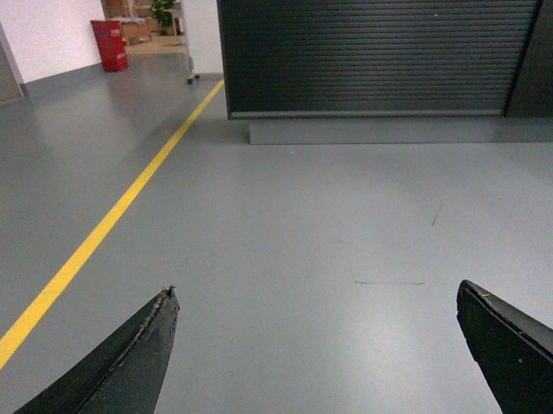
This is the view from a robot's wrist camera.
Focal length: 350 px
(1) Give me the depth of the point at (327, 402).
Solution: 2 ft.
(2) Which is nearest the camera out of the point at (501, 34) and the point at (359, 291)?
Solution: The point at (359, 291).
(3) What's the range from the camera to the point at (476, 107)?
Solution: 5 ft.
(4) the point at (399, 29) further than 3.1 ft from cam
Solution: Yes.
